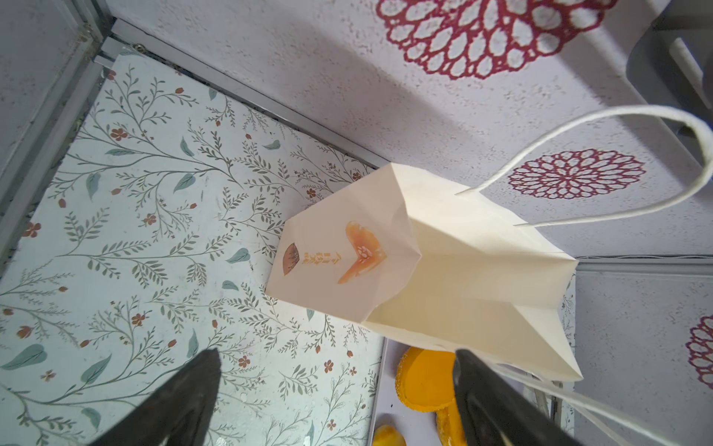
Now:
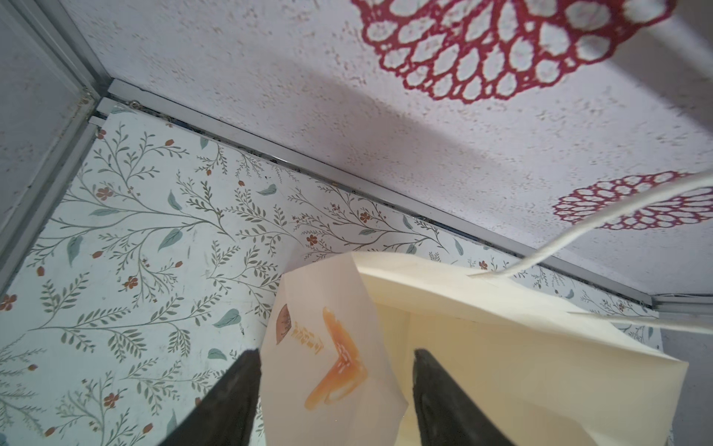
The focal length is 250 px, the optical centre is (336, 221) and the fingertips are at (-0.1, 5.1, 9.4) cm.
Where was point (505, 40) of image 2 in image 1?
[488, 29]
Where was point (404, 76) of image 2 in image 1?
[406, 50]
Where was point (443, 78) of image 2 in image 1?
[437, 55]
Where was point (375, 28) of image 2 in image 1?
[388, 4]
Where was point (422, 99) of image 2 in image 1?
[417, 72]
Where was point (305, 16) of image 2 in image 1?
out of view
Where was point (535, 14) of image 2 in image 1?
[511, 11]
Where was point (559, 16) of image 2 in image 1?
[527, 15]
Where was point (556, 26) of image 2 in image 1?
[524, 23]
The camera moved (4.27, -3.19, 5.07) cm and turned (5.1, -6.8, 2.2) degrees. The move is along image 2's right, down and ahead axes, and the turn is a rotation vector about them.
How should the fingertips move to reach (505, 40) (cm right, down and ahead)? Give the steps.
Match in image 1: (488, 29)
Lens distortion: small
Without the rotation = (488, 29) rotated by (-5.1, 6.8, -2.2) degrees = (513, 43)
Shift in x = 513 − 505 = 8 px, too small to triangulate
Depth by eye ≈ 20.1 cm
Right of the camera ≈ 13.7 cm
Down from the camera ≈ -13.6 cm
Offset = (right, down, depth) − fingertips = (13.7, -13.6, 20.1) − (-0.1, 5.1, 9.4) = (13.8, -18.7, 10.7) cm
Between the fingers? no
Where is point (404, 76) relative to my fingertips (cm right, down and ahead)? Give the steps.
Match in image 1: (406, 50)
Lens distortion: small
Without the rotation = (406, 50) rotated by (-5.1, 6.8, -2.2) degrees = (428, 72)
Shift in x = 428 − 404 = 24 px
Pixels from centre = 428 − 336 = 92 px
Depth = (focal length × move right − pixels from centre × move ahead) / shift = (250 × 4.27 − 92 × 5.07) / 24 = (1067.5 − 466.44) / 24 = 601.06 / 24 = 25.0 cm
Right of the camera ≈ 6.9 cm
Down from the camera ≈ -13.6 cm
Offset = (right, down, depth) − fingertips = (6.9, -13.6, 25.0) − (-0.1, 5.1, 9.4) = (7.0, -18.7, 15.6) cm
Between the fingers? no
